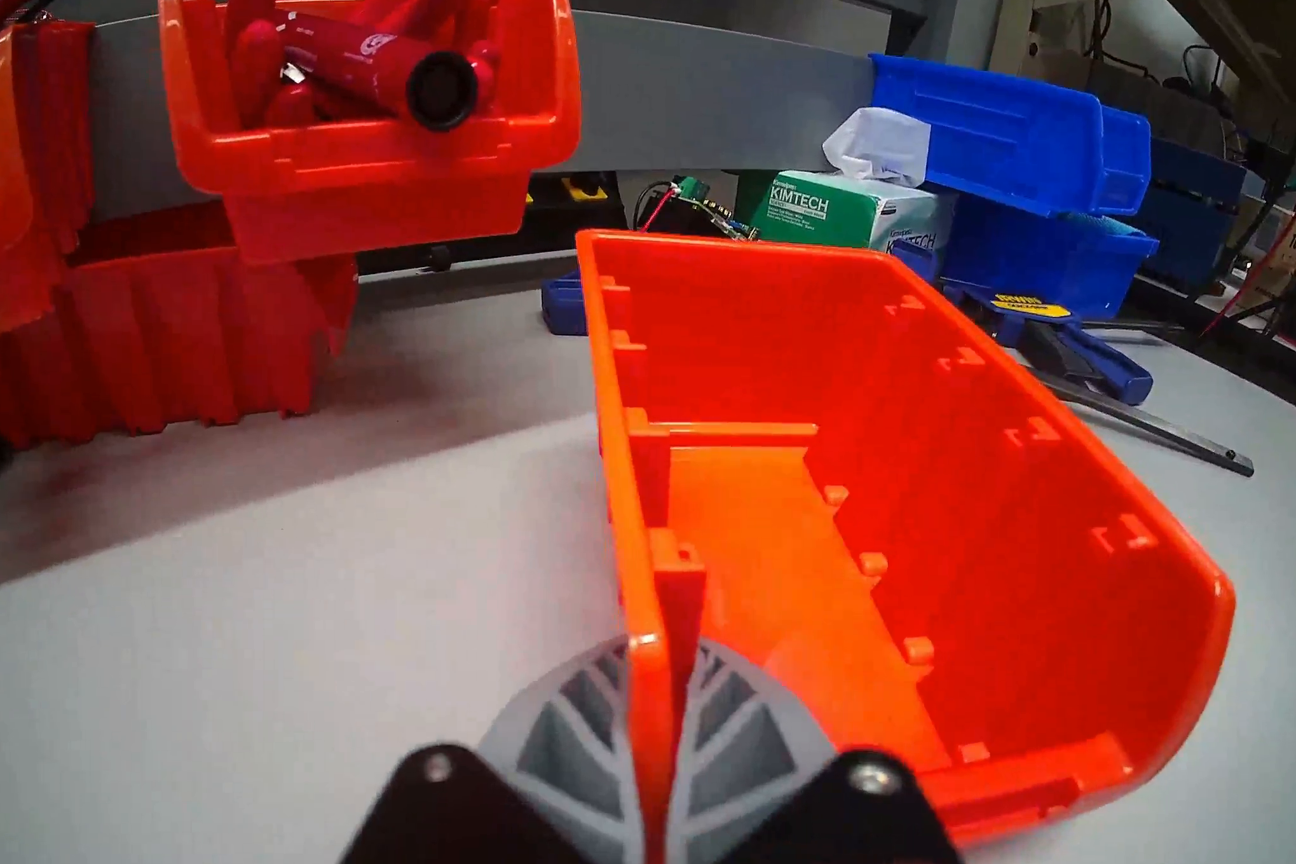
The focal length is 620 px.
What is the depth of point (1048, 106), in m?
0.322
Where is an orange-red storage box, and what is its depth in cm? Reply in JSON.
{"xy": [1080, 650], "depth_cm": 12.2}
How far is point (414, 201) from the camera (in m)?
0.160
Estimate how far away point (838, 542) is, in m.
0.210
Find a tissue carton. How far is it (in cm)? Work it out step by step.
Position in the image: (803, 208)
Edge pixels: (737, 201), (952, 220)
Span in pixels = sqrt((952 - 737)^2 + (220 - 201)^2) = 216 px
True span: about 15.5 cm
Distance from the camera = focal length * true span / span in pixels = 620 * 15.5 / 216 = 44.5 cm
